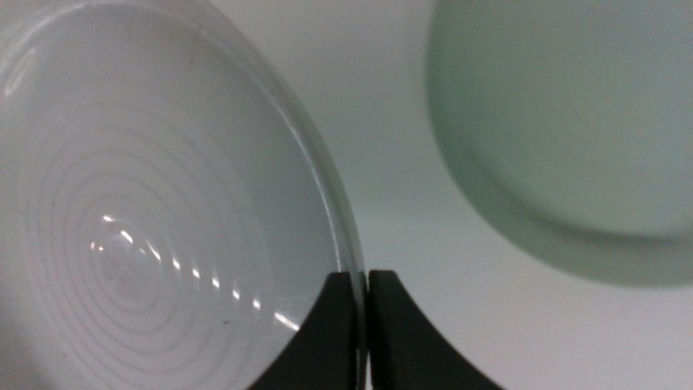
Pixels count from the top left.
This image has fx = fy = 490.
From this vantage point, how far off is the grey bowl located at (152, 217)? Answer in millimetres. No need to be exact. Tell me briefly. 117 millimeters, roughly.
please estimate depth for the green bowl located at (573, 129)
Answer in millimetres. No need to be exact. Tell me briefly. I'd say 224 millimeters.
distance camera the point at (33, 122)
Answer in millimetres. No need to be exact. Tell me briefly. Around 118 millimeters.
